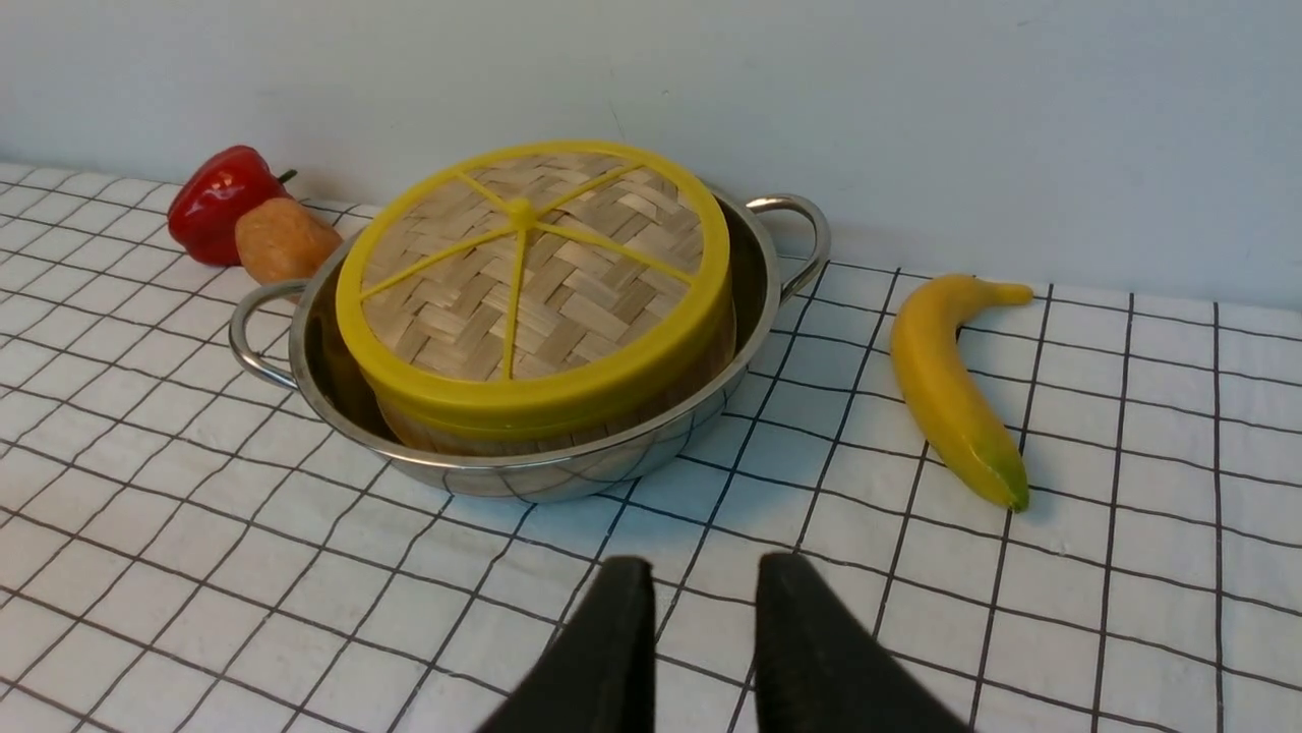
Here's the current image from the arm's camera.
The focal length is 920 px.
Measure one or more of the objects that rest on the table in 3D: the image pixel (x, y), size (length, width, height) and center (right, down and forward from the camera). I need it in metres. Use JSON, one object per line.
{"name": "yellow banana", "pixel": [948, 407], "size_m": [0.170, 0.075, 0.034], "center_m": [0.173, 0.006, 0.519]}
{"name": "silver metal pot", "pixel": [330, 380], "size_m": [0.338, 0.179, 0.075], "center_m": [-0.056, 0.010, 0.524]}

